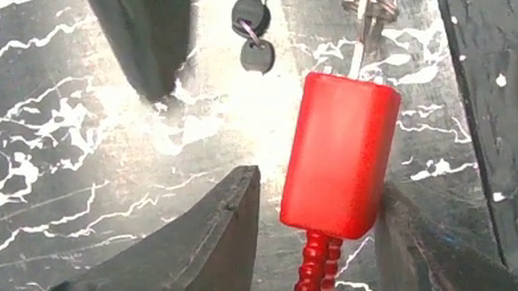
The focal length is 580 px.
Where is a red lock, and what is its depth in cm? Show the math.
Position in the image: (351, 109)
Edge pixels: (324, 234), (354, 80)
Span in pixels = √((354 - 324)² + (234 - 80)²) = 157 px
Actual span ≈ 3.0 cm
Depth = focal length · actual span / span in pixels = 580 · 3.0 / 157 = 11.1 cm
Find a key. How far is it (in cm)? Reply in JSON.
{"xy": [257, 53], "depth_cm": 39.7}
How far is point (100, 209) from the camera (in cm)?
41.2
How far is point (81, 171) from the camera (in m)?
0.413
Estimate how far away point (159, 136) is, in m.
0.408
